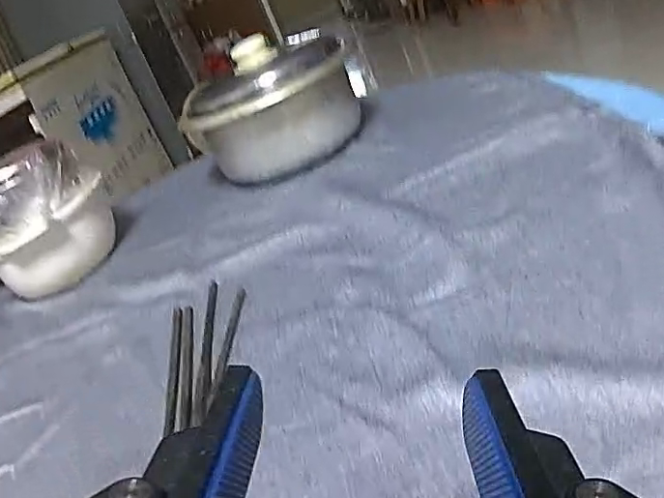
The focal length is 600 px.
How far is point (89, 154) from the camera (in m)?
2.03
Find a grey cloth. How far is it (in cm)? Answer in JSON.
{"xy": [654, 305], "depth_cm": 28.1}
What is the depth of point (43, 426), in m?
0.39
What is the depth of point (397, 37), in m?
4.08
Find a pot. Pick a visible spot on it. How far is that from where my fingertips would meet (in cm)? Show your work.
Where the fingertips would meet: pixel (362, 389), depth ≈ 12.9 cm
Pot: pixel (284, 113), depth ≈ 60.0 cm
Ahead = object depth − fingertip depth = 60.0 − 12.9 = 47.1 cm
Right of the fingertips ≈ -7.6 cm
Down from the fingertips ≈ -15.1 cm
Total distance = √(ahead² + right² + down²) = √(47.1² + (-7.6)² + (-15.1)²) = 50.0 cm
